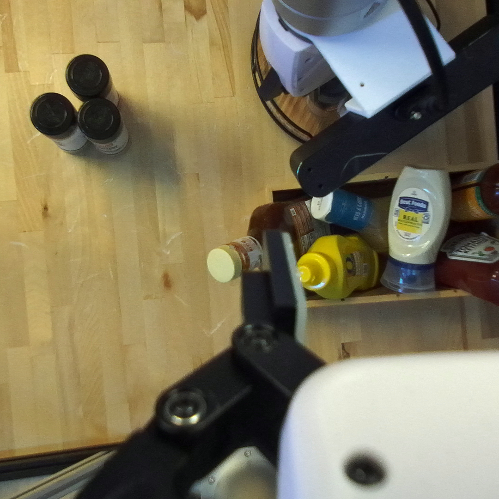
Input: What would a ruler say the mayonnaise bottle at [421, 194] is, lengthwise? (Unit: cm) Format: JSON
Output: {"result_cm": 13.5}
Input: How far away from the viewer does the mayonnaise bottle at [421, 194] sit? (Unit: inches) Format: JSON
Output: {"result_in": 20.0}
